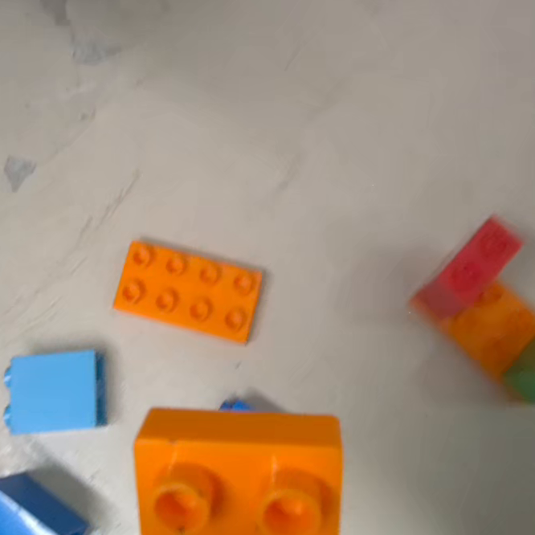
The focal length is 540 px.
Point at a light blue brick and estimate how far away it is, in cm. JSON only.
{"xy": [53, 384], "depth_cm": 24.0}
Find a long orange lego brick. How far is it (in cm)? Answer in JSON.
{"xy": [187, 290], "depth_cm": 25.0}
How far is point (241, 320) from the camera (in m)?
0.243
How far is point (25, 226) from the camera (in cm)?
27.2
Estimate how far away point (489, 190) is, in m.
0.261
